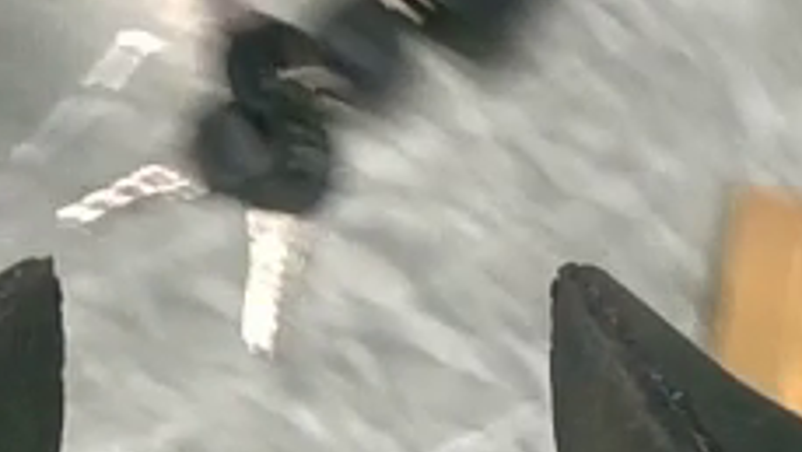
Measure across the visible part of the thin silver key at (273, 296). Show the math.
Real span: about 3.6 cm
Edge pixels: (269, 356), (279, 216)
Apparent span = sqrt((279 - 269)^2 + (356 - 216)^2) = 140 px
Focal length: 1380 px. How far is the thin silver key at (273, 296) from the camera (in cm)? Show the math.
Distance = focal length * real span / apparent span = 1380 * 3.6 / 140 = 35.5 cm
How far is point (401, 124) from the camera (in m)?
0.364
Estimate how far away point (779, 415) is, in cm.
10.0
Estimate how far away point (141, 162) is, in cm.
36.1
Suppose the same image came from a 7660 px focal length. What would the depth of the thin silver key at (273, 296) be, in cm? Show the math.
Distance = focal length * real span / apparent span = 7660 * 3.6 / 140 = 197.0 cm
